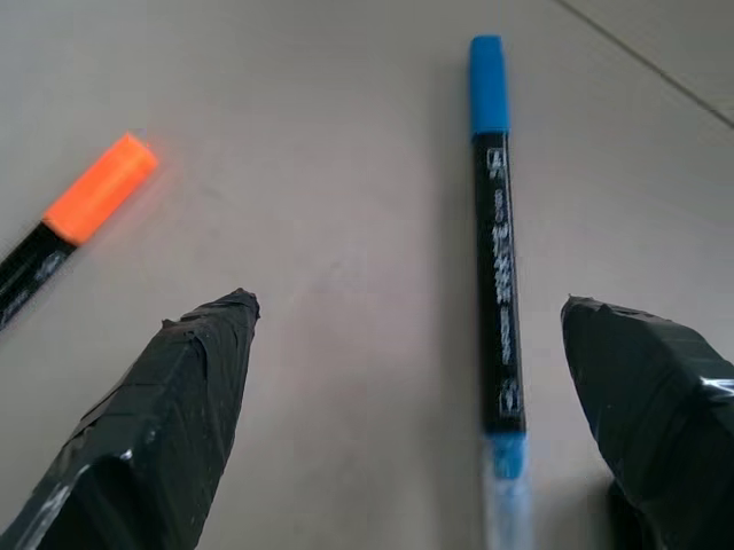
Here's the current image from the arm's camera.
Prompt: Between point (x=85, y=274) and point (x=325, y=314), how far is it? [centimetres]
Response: 6.7 centimetres

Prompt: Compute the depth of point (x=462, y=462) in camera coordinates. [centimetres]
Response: 11.4 centimetres

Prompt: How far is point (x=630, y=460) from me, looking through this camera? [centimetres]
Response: 7.2 centimetres

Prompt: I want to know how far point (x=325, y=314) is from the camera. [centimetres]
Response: 12.3 centimetres

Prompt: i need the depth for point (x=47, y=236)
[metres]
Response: 0.126 metres

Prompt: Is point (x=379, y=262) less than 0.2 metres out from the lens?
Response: Yes

